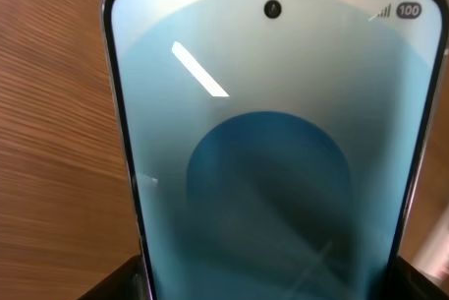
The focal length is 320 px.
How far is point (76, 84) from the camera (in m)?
0.197
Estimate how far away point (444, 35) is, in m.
0.066
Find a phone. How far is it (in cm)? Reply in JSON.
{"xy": [274, 75], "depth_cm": 6.8}
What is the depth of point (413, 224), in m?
0.440
